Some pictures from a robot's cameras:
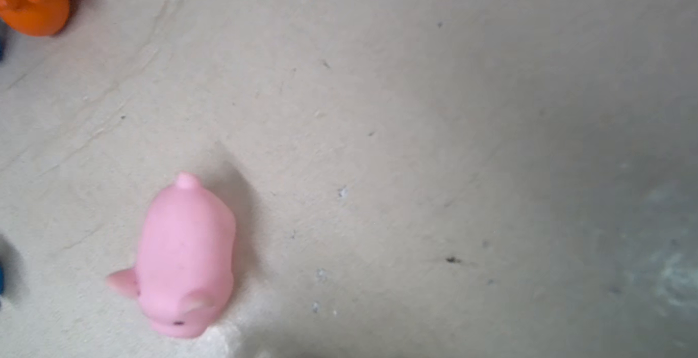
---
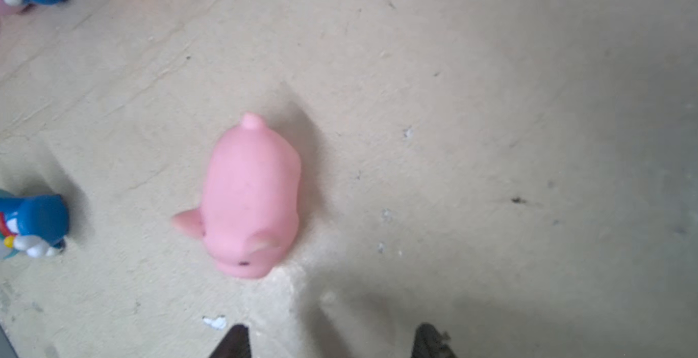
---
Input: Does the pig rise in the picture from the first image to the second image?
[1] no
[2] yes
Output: [2] yes
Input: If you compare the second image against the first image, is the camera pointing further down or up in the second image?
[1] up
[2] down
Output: [2] down
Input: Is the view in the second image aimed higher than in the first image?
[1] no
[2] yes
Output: [1] no
